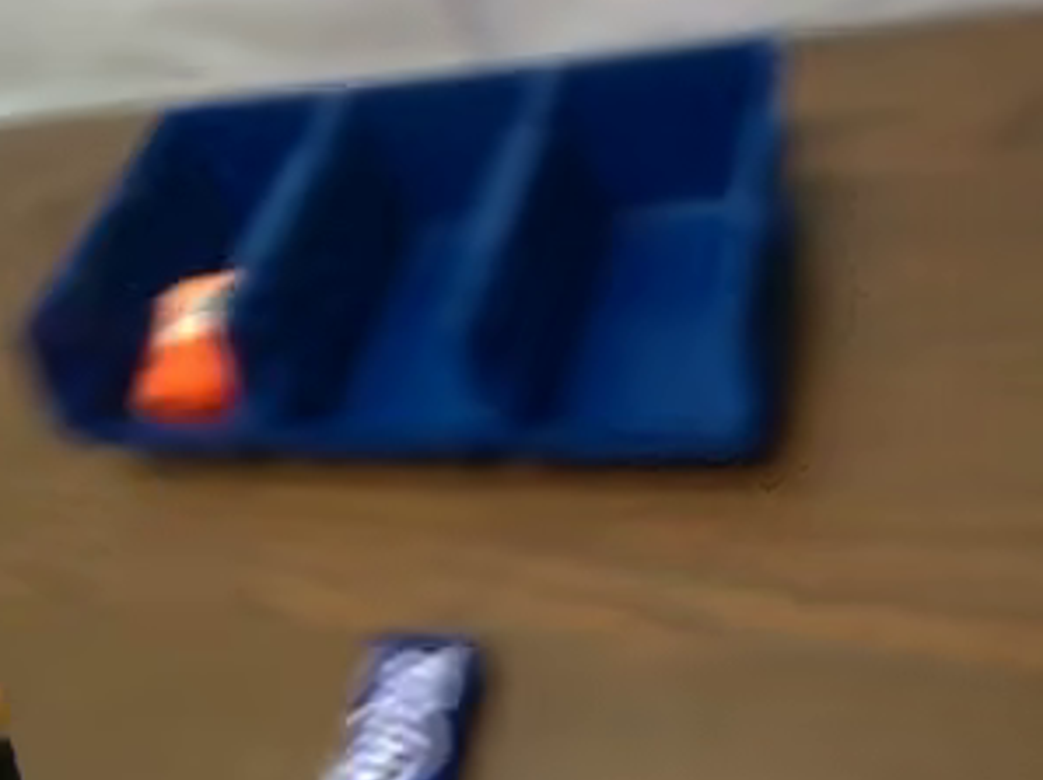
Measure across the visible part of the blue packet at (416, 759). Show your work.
Real size ~ 3.7 cm
Opposite edges: (343, 744), (460, 768)
Size in pixels = sqrt((460 - 343)**2 + (768 - 744)**2) = 119 px
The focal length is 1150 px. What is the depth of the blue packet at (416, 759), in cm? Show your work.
Distance = focal length * real size / size in pixels = 1150 * 3.7 / 119 = 35.8 cm
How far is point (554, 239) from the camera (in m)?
0.458
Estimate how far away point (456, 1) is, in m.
0.608
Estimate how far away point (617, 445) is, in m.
0.408
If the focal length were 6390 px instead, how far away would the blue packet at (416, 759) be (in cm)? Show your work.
Distance = focal length * real size / size in pixels = 6390 * 3.7 / 119 = 198.7 cm
